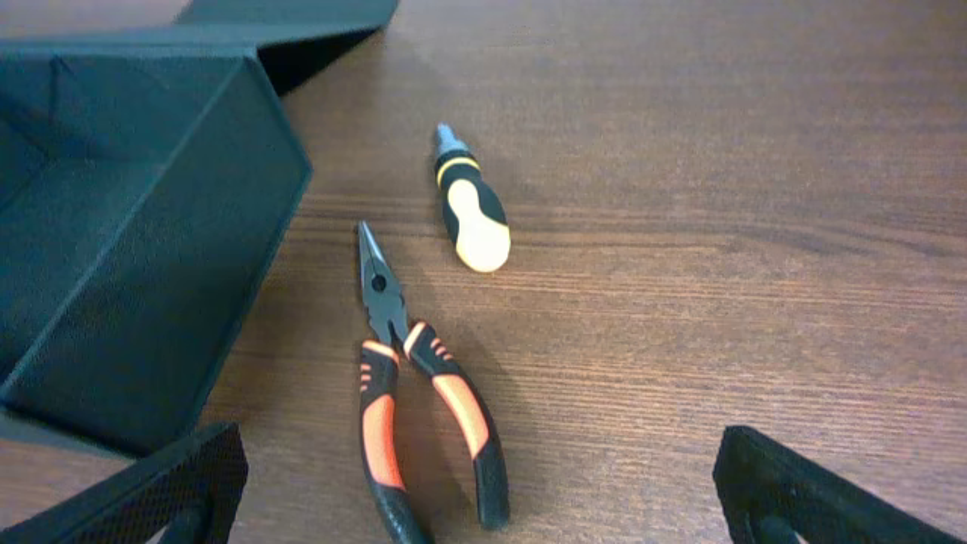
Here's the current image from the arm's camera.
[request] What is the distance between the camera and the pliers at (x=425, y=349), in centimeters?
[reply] Approximately 21 centimeters
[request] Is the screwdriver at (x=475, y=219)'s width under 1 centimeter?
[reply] No
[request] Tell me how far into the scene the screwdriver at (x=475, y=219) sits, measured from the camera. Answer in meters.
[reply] Approximately 0.23 meters
